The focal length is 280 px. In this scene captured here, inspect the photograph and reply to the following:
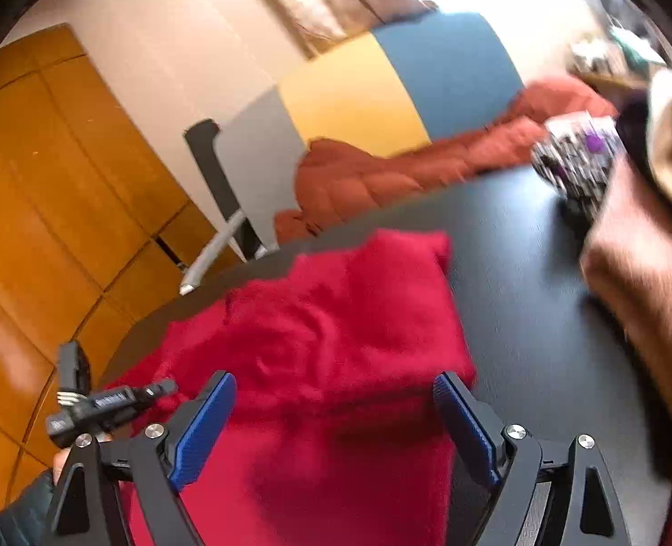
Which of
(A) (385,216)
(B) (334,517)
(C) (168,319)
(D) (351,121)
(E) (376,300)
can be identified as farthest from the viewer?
(D) (351,121)

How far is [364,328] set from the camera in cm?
19.5

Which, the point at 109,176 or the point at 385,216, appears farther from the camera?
the point at 109,176

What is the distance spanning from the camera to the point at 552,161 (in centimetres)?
17.0

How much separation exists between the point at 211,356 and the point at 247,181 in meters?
0.87

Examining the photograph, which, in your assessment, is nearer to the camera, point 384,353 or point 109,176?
point 384,353

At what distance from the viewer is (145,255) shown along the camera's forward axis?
1.09 m

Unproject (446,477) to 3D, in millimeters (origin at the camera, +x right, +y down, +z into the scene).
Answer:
(63, 112, 114)

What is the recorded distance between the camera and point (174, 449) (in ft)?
0.19

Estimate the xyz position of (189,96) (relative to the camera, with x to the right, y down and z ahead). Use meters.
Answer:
(-0.700, -0.877, 1.009)

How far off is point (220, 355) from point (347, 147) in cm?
62.6

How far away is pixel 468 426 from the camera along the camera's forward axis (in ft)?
0.25

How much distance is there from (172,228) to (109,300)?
53.7 cm

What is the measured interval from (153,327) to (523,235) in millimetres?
789

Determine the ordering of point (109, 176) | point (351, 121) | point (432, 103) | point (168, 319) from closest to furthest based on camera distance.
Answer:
point (168, 319), point (432, 103), point (351, 121), point (109, 176)

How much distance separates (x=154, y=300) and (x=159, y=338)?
28.34 inches

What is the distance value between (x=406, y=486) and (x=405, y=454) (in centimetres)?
2.1

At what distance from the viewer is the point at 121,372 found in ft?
1.76

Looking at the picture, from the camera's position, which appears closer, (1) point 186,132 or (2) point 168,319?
(2) point 168,319

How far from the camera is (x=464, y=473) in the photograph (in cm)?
11.0

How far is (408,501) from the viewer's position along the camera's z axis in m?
0.11

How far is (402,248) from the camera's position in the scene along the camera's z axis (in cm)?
21.1

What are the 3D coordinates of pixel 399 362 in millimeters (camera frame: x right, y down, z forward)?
(38, 52, 155)
